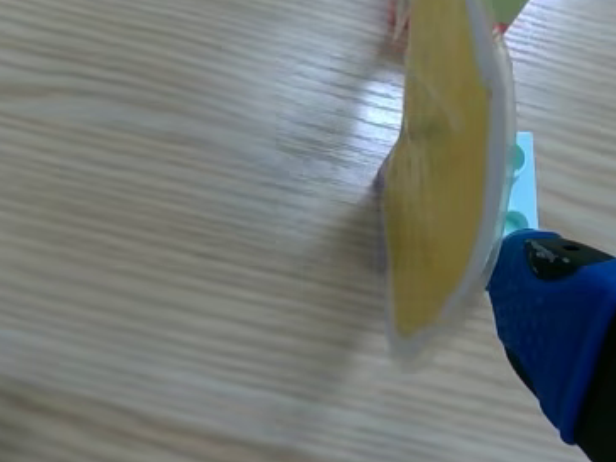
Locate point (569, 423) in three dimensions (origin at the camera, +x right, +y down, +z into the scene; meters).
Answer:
(0.038, 0.028, 0.097)

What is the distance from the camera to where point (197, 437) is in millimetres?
187

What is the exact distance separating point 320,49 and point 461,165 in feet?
0.371

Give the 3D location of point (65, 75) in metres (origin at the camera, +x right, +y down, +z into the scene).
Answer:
(-0.075, -0.048, 0.201)

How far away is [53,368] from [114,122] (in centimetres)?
7.5

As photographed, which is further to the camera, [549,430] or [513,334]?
[549,430]

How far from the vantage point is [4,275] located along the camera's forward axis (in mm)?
191

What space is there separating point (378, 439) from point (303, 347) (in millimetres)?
33

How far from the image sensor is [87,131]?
19.9 cm

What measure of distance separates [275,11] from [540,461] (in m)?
0.156

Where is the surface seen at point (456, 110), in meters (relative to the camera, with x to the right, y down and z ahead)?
(0.023, -0.019, 0.105)

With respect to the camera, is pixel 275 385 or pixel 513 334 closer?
pixel 513 334

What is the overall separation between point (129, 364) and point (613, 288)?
140 mm

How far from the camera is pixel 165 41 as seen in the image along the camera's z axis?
20.4 centimetres

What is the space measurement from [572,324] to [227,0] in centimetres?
15.5

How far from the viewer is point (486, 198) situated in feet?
0.320

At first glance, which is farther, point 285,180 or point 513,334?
point 285,180

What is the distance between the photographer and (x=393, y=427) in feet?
0.622

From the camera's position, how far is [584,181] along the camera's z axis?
0.203m

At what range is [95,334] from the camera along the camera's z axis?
19.0cm

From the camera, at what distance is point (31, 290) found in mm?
191
